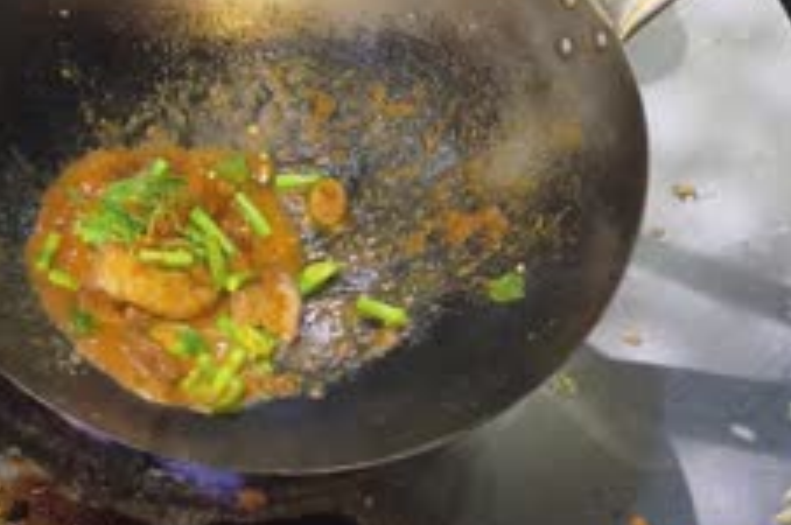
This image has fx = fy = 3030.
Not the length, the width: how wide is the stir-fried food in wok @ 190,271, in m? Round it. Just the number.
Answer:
0.12
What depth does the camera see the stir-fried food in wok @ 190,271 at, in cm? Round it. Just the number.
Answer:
144
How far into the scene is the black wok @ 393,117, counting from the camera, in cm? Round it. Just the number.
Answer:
154
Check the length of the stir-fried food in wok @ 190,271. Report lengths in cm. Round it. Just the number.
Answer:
18
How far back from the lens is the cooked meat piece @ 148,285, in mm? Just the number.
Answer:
1423
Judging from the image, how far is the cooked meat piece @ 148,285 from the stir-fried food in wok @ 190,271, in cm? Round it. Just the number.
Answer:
3
